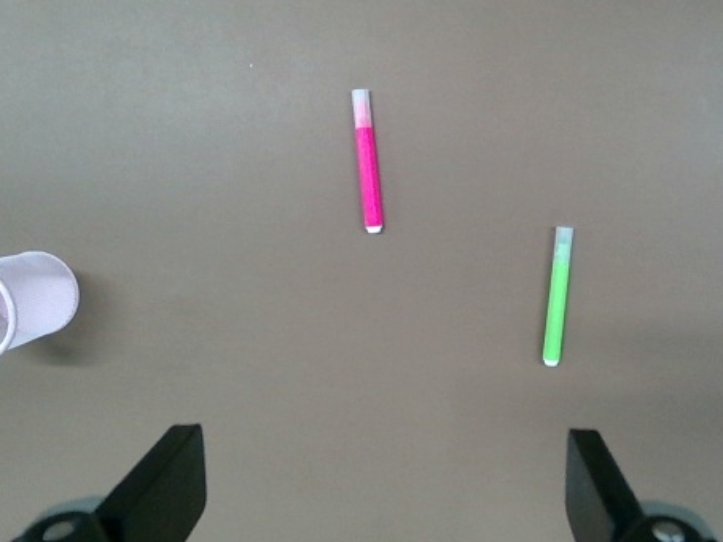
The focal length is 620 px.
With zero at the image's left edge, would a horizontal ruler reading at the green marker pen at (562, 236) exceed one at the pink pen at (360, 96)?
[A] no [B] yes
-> [B]
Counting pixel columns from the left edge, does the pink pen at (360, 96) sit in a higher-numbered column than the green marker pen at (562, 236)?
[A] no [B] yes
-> [A]
